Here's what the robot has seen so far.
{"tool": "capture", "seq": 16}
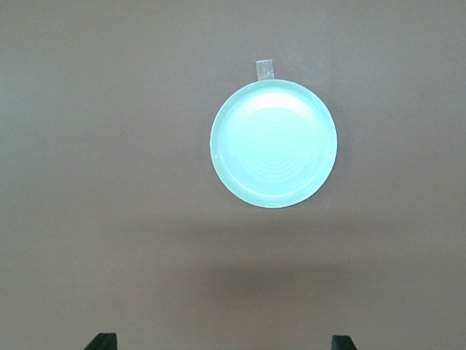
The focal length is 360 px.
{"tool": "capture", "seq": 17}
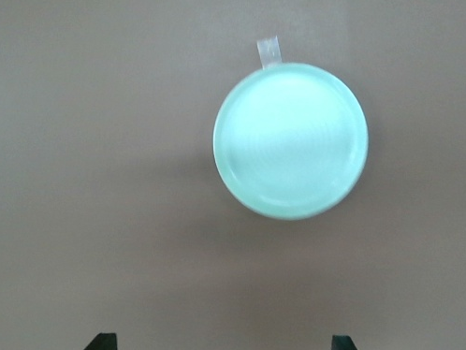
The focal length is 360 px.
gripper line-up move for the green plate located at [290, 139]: Right by 6.1 cm; up by 11.8 cm
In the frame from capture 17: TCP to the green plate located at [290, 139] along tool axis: 29.0 cm
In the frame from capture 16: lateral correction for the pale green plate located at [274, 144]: Right by 4.9 cm
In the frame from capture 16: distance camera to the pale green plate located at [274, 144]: 53.7 cm
